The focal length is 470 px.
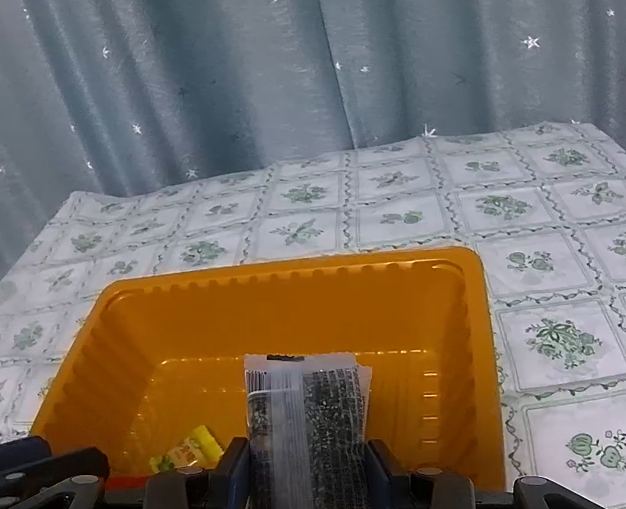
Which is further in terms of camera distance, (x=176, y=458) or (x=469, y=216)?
(x=469, y=216)

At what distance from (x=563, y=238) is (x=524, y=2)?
0.333m

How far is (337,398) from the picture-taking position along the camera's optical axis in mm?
142

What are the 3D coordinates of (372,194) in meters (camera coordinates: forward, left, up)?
(0.503, -0.062, 0.064)

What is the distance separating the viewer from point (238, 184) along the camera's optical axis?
0.615 metres

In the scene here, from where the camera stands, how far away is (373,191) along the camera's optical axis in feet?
1.661

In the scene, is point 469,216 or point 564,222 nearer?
point 564,222

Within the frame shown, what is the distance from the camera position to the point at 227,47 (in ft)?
1.878

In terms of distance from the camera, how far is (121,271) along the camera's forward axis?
501 millimetres

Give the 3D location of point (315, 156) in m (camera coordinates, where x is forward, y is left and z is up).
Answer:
(0.624, -0.004, 0.130)

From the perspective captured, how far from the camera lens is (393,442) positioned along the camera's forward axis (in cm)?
26.2

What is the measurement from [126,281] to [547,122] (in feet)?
1.775

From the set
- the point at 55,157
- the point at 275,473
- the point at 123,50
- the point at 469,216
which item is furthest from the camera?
the point at 55,157

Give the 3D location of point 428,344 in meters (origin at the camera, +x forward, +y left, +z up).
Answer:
(0.303, -0.076, -0.057)

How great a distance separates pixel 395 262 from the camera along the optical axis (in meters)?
0.287

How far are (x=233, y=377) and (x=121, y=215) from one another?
39.3 cm

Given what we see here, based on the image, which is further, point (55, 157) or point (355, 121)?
point (55, 157)

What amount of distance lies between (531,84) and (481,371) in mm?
493

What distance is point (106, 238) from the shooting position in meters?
0.582

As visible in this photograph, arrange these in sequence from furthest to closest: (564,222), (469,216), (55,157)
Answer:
(55,157) > (469,216) > (564,222)

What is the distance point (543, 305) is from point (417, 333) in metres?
0.103

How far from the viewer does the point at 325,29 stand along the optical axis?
1.806 ft

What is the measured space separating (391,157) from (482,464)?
1.454 feet
